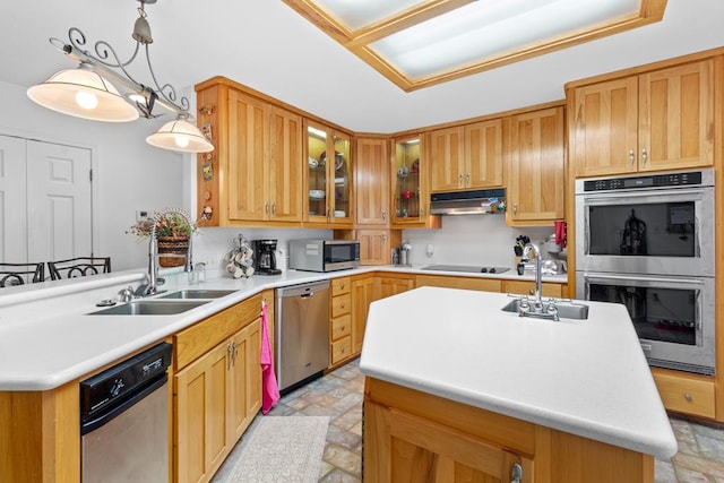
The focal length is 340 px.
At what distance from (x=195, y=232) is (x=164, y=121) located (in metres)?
1.93

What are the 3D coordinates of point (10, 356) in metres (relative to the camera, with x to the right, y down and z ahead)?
(-1.07, 0.35, 1.03)

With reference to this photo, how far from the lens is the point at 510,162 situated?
3135mm

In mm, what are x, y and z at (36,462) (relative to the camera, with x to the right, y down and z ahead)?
(-883, 599, 917)

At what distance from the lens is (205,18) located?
1747mm

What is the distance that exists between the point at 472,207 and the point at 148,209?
3.66 meters

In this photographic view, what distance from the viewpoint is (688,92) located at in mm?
2193

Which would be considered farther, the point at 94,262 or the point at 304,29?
the point at 94,262

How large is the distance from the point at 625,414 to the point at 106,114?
7.09 feet

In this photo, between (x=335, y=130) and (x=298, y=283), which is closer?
(x=298, y=283)

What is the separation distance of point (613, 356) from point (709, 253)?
183cm

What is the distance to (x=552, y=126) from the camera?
2.94 meters

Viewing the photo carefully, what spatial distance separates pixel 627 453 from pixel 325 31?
6.88 feet

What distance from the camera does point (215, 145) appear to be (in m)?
2.46

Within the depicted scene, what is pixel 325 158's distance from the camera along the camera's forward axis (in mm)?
3445

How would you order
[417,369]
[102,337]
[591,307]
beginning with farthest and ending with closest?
[591,307]
[102,337]
[417,369]

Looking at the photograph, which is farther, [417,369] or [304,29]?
[304,29]

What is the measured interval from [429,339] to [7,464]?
1263mm

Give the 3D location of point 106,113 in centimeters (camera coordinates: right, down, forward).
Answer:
(-118, -59, 157)

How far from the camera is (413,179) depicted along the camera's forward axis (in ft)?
12.3

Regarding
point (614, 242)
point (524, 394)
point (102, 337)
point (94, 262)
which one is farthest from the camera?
point (94, 262)

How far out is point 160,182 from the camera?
4.11 metres

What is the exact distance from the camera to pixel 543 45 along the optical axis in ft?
6.69
